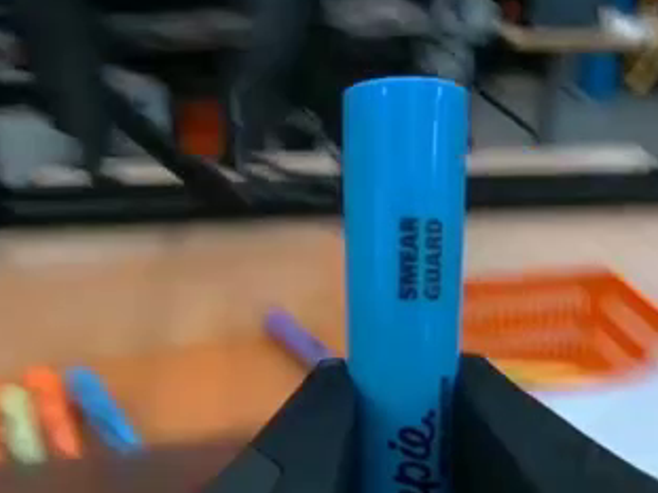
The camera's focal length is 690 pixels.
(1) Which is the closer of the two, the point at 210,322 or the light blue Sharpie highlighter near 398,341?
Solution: light blue Sharpie highlighter near 398,341
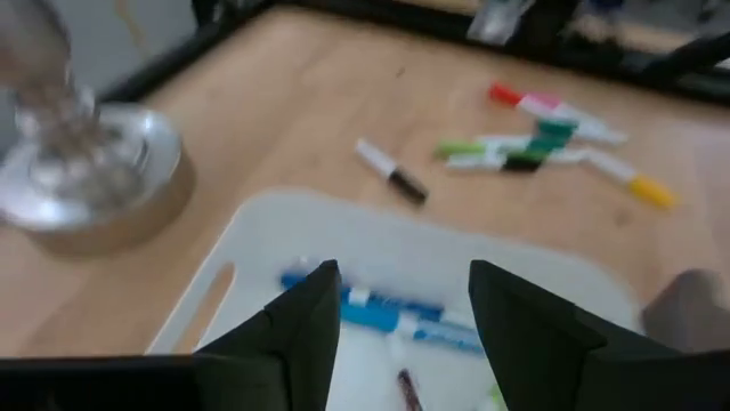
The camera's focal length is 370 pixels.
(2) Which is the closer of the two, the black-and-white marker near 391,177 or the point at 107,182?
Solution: point at 107,182
